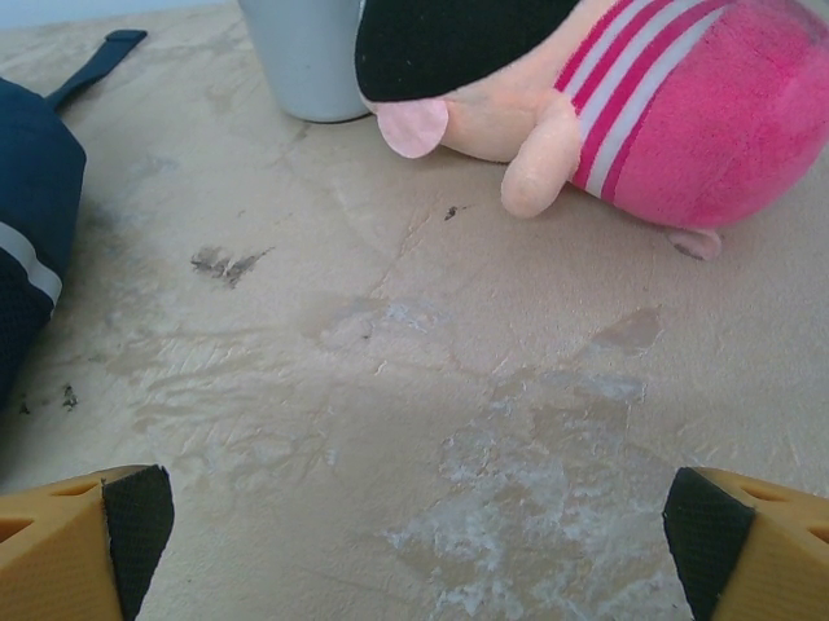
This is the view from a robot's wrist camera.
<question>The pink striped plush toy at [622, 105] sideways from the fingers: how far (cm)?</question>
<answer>Right 6.7 cm.</answer>
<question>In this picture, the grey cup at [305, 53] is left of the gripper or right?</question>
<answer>Left.</answer>
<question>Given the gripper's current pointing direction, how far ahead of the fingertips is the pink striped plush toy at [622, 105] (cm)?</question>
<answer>Roughly 11.0 cm.</answer>
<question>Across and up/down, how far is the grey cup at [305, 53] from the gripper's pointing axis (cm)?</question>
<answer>Left 5.2 cm and up 7.7 cm.</answer>
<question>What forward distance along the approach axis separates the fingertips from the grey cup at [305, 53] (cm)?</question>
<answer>Roughly 18.4 cm.</answer>
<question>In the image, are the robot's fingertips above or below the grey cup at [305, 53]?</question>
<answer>Below.</answer>
